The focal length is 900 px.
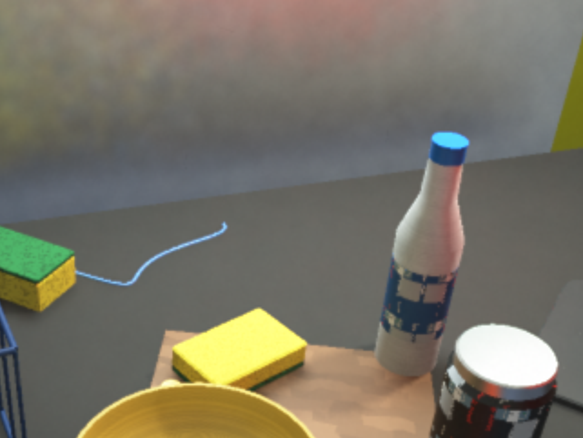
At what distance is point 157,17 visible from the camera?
3.539 feet

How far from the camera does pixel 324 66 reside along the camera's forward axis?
1.206 m

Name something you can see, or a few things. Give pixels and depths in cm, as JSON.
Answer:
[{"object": "sponge", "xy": [240, 353], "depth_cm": 81.3}, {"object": "bottle", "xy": [424, 266], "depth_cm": 78.9}]

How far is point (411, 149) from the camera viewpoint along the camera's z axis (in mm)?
1337

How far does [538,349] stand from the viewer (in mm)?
692

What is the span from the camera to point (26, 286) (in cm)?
87.4

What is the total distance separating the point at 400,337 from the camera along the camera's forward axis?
831mm

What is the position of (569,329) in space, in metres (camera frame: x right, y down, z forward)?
(0.284, 0.114, 0.925)

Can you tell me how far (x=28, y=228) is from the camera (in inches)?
40.25

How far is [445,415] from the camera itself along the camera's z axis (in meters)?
0.696

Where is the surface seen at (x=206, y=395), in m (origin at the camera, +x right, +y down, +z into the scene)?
(-0.069, 0.144, 0.720)
